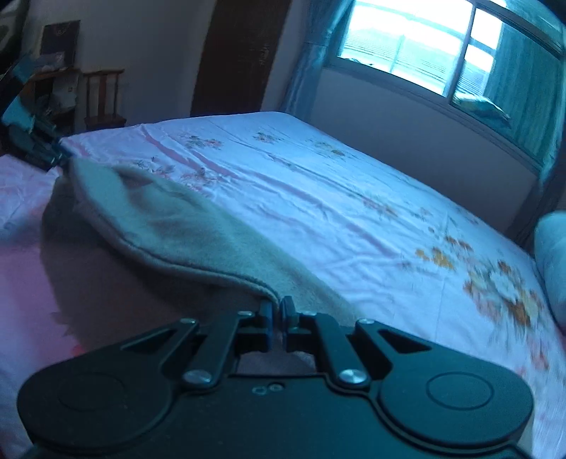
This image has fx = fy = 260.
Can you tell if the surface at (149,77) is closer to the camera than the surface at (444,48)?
no
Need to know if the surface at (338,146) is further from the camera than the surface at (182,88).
no
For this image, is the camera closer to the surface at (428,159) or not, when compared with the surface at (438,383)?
no
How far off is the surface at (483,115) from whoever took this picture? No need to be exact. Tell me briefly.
Approximately 124 cm.
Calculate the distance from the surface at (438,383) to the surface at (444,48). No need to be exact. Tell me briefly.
It comes to 199 cm.
